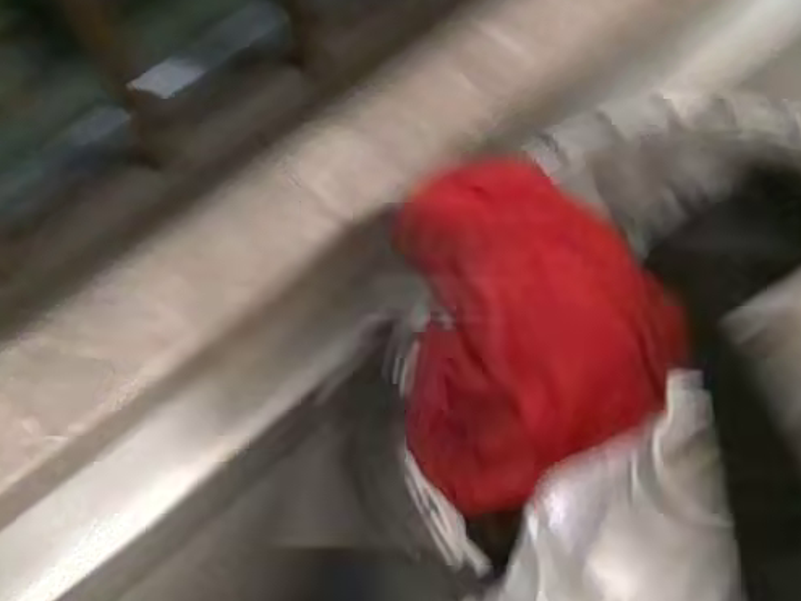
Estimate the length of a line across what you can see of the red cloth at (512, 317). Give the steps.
Real size ≈ 15.7 cm
Endpoints: (411, 387), (625, 241)
Size in pixels = √((625 − 411)² + (387 − 241)²) = 259 px
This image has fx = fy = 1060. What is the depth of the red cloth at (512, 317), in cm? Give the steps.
Distance = focal length × real size ÷ size in pixels = 1060 × 15.7 ÷ 259 = 64.3 cm
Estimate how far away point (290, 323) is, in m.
0.79
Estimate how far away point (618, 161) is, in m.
0.74
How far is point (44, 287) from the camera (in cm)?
71.4
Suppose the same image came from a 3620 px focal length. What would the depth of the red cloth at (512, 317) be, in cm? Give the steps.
Distance = focal length × real size ÷ size in pixels = 3620 × 15.7 ÷ 259 = 219.4 cm
